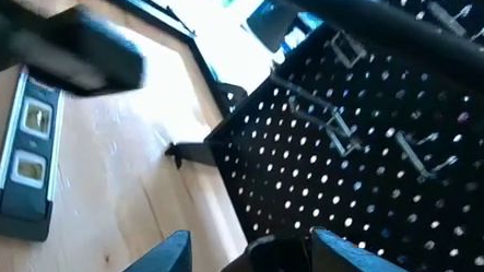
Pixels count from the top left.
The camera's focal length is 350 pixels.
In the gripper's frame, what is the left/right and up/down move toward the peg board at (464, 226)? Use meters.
The sideways and vertical offset from the gripper's axis to the peg board at (464, 226) is 0.181 meters to the right and 0.073 meters down.
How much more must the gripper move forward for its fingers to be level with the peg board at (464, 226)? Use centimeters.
About 15.0 centimeters along the axis.
